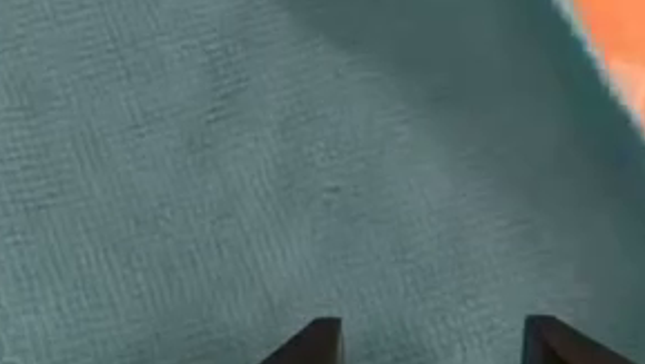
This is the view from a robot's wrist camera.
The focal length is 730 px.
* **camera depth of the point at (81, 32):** 0.139 meters.
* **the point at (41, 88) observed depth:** 0.135 meters.
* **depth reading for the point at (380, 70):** 0.138 meters.
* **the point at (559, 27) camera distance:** 0.138 meters.
